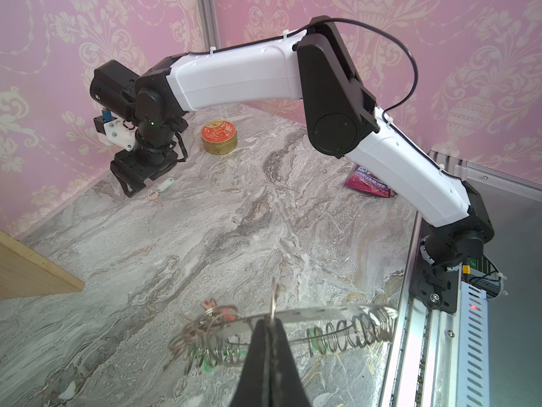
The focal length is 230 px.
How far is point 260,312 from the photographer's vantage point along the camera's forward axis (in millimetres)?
391

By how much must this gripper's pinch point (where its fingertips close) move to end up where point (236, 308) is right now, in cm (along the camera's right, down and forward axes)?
(-5.8, 11.8, 30.0)

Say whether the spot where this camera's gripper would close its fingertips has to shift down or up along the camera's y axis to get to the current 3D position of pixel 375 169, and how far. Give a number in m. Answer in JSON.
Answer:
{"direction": "up", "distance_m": 0.091}

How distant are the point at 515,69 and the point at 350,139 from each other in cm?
47.7

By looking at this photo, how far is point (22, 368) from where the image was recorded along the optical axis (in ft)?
1.13

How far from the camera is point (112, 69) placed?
340 millimetres

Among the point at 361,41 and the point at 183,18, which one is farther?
the point at 183,18

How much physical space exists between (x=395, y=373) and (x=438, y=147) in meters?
0.54

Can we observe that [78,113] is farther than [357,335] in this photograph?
Yes

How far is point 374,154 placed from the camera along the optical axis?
0.28 m

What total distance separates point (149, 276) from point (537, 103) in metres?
0.84

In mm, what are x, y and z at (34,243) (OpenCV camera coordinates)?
(-489, 77, 469)

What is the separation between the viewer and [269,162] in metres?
0.61

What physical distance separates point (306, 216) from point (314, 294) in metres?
0.16

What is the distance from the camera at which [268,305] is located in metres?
0.40

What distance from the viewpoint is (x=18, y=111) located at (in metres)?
0.42

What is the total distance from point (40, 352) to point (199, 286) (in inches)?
9.80

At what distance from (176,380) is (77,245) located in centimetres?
32.9

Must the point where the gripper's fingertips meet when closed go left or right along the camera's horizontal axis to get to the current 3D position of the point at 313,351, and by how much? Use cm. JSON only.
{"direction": "right", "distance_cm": 6.7}

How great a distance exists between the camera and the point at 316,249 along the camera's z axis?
0.46 m

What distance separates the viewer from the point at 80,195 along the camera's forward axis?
54.2 centimetres

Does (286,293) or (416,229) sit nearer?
(286,293)

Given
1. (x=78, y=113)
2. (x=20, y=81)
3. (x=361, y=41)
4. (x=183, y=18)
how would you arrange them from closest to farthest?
1. (x=20, y=81)
2. (x=78, y=113)
3. (x=361, y=41)
4. (x=183, y=18)

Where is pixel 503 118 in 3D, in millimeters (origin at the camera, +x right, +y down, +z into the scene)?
(523, -179, 512)

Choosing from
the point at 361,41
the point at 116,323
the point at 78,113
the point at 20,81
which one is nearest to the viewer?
the point at 116,323

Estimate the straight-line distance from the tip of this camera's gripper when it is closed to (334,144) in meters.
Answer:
0.23

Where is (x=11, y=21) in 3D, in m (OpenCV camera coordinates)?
(-0.438, -0.286, 0.376)
